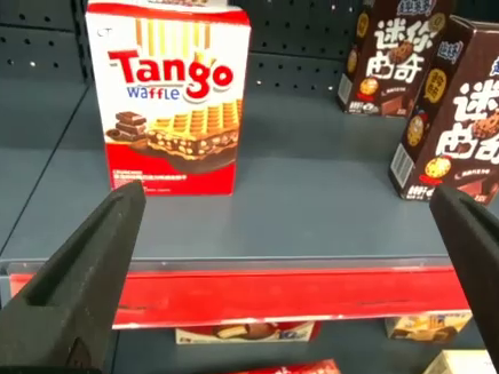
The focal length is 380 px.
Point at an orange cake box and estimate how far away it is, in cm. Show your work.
Pixel: (167, 45)
Endpoints: (97, 97), (242, 97)
Span in pixels = 242 - 97 = 145 px
Real span ~ 9.6 cm
Distance from the camera = focal length * real span / span in pixels = 380 * 9.6 / 145 = 25.2 cm
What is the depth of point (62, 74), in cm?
44.6
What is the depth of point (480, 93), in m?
0.284
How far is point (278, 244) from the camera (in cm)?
28.4
